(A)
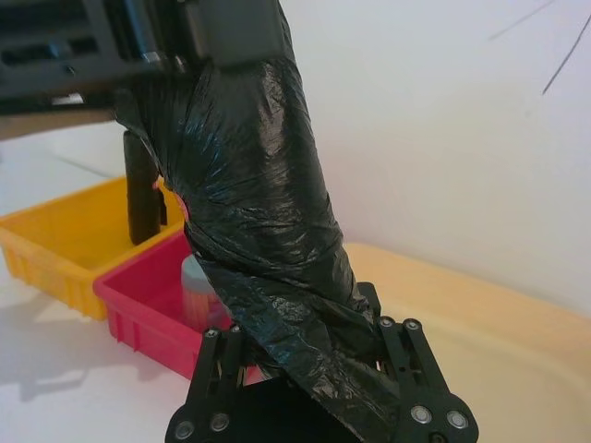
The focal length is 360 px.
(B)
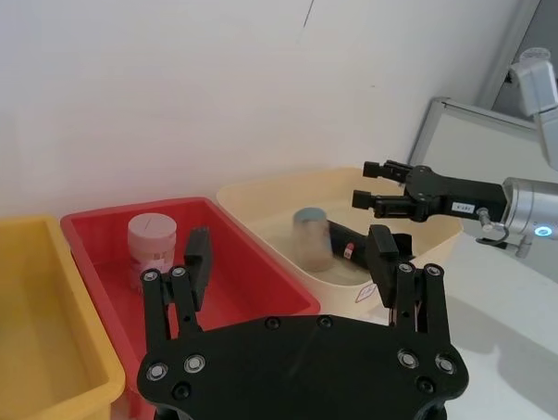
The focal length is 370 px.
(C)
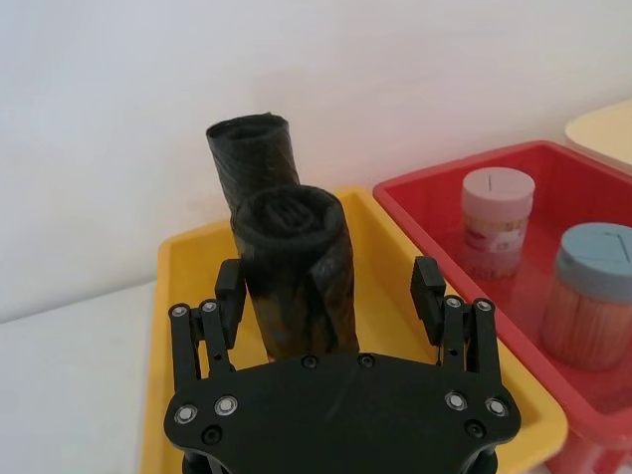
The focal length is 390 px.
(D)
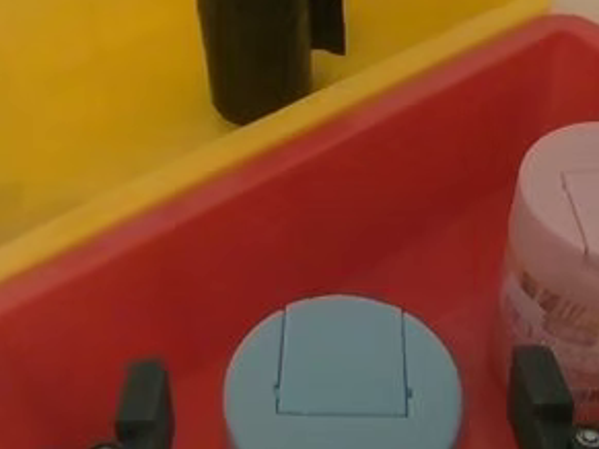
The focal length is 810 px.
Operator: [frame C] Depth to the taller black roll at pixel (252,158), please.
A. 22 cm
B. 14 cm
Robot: A.
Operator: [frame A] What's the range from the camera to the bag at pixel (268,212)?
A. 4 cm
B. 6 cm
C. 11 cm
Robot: C.
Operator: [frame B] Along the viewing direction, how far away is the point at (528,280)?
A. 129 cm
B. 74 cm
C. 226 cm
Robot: B.
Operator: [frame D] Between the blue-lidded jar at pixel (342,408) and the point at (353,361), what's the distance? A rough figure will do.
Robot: 1 cm
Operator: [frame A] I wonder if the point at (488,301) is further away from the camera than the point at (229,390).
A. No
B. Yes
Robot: B.
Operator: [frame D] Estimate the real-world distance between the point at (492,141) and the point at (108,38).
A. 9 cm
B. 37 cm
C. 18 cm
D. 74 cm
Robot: C.
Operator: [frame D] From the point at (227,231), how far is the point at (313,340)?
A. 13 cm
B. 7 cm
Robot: B.
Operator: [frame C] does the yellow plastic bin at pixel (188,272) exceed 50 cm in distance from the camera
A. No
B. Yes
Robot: A.
